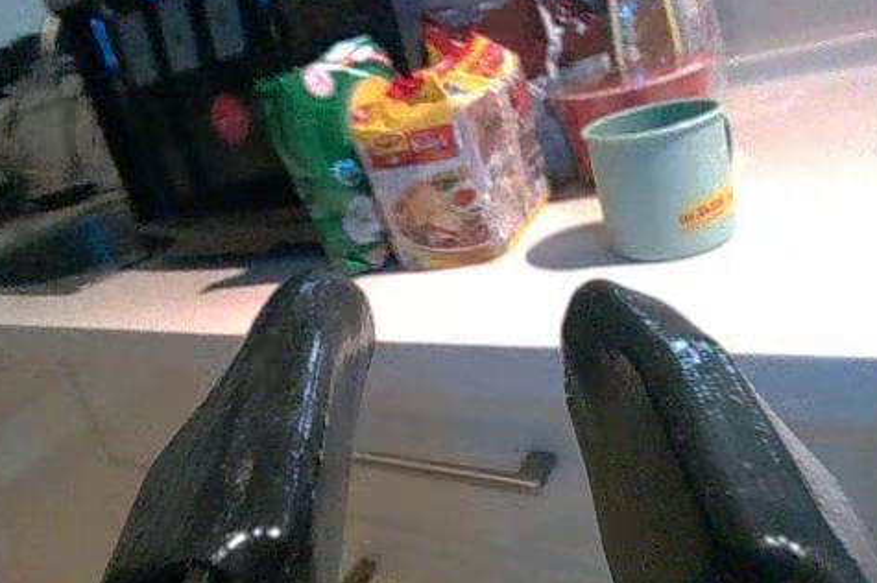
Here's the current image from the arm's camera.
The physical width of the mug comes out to 3 inches.
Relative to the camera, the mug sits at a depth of 16 inches.
